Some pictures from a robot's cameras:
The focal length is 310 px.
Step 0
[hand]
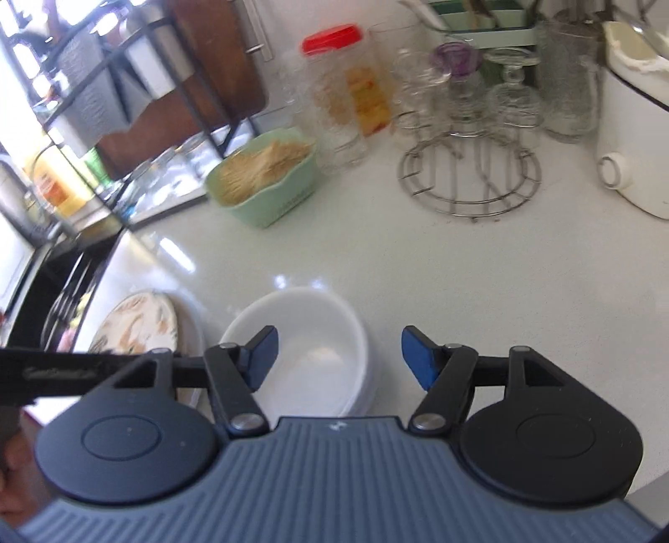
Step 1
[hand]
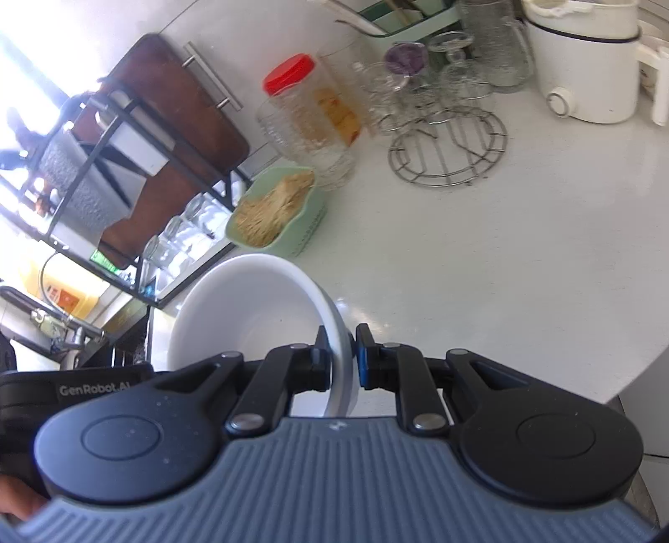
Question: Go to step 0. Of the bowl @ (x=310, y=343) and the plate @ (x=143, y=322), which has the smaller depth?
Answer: the bowl

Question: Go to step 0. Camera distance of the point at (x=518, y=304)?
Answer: approximately 22.1 cm

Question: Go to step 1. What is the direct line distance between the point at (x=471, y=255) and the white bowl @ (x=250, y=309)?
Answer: approximately 22.8 cm

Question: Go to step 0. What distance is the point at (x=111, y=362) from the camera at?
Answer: approximately 10.6 cm

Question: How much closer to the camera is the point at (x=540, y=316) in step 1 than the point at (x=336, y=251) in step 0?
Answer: 8.6 cm

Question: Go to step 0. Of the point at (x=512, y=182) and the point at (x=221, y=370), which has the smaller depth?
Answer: the point at (x=221, y=370)

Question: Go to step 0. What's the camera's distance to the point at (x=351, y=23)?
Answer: approximately 37.5 cm

